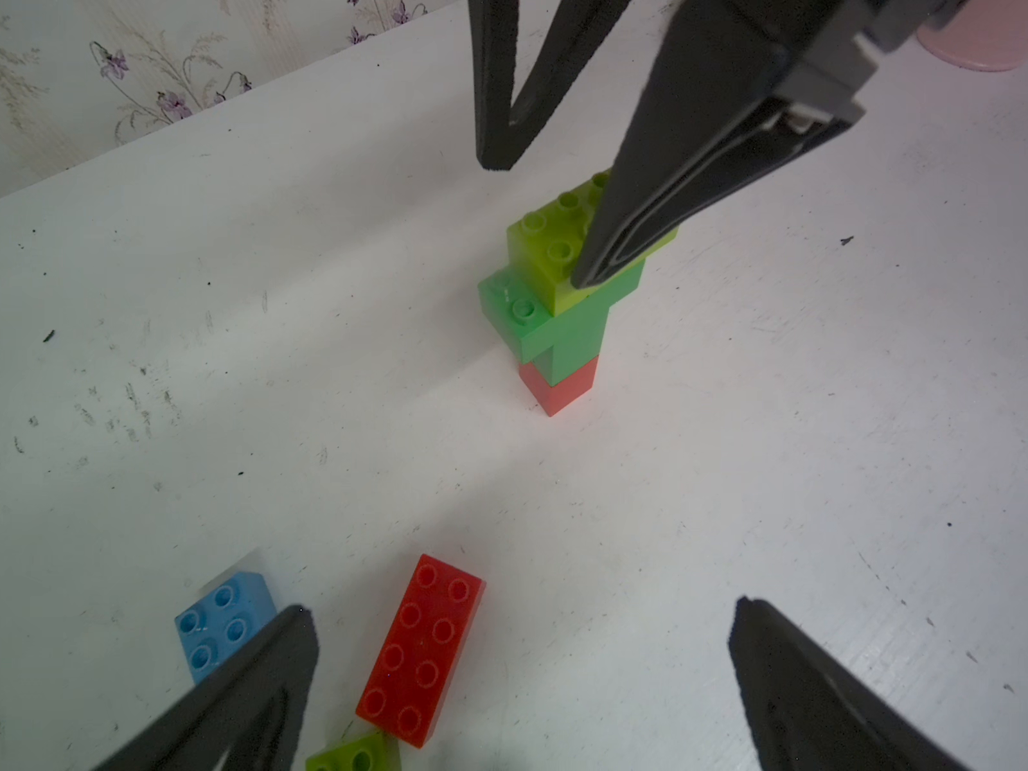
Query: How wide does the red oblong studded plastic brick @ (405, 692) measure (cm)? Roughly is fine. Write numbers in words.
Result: Three centimetres.
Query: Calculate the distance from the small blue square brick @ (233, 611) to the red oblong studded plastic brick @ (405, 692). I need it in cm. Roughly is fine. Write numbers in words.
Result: Nine centimetres.
